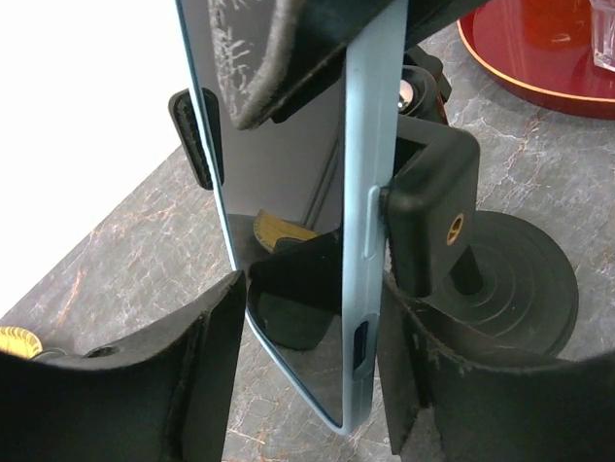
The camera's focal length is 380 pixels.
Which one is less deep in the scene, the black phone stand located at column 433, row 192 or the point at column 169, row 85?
The black phone stand located at column 433, row 192 is closer.

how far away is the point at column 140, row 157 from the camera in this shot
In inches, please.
I'd say 21.2 in.

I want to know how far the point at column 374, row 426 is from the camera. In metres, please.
Looks like 0.236 m.

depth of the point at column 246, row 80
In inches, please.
2.8 in from the camera.

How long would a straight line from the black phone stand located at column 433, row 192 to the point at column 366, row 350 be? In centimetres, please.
That's roughly 5.2 cm.

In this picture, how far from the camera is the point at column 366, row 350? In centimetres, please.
It's about 10.3 cm away.

